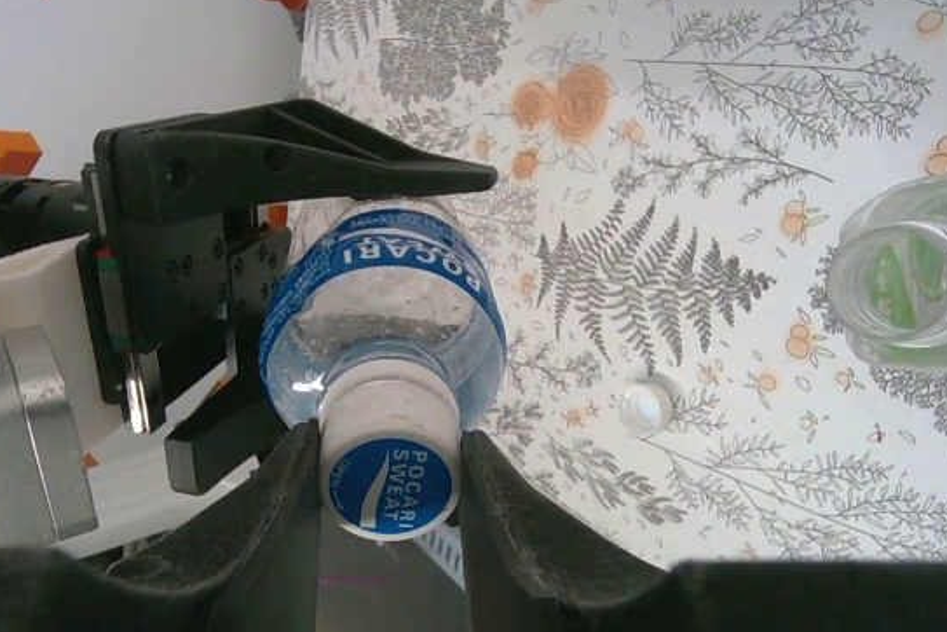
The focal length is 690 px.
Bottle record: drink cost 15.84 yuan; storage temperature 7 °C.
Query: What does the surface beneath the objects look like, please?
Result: It is a white surface printed with grey ferns and leafy plants and orange flowers.
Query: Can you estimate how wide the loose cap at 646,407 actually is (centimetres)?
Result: 3.3
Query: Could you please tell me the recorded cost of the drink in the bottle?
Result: The recorded cost of the drink is 15.84 yuan.
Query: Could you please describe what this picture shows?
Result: Dark gripper fingers are at the cap of a plastic bottle with a blue label, which is held by another black gripper, above a patterned surface with a clear open container and a small white cap on it.
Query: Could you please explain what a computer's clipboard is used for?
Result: It temporarily holds copied or cut content so that it can be pasted elsewhere.
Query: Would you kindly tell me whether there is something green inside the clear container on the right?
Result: Yes, there is.
